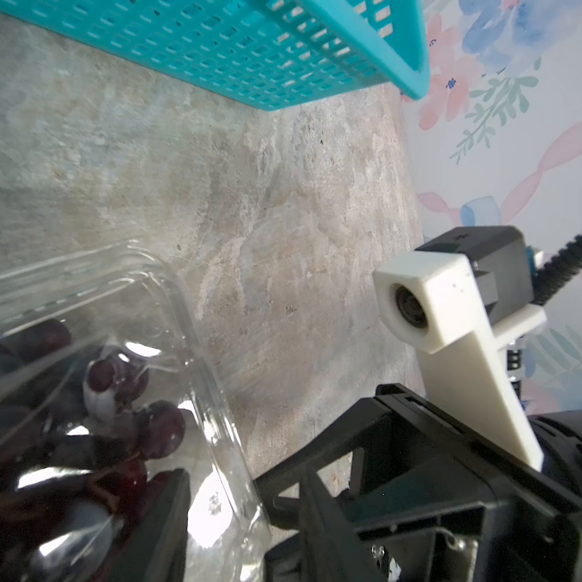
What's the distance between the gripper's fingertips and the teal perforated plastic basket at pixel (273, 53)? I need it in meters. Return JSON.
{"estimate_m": 0.179}
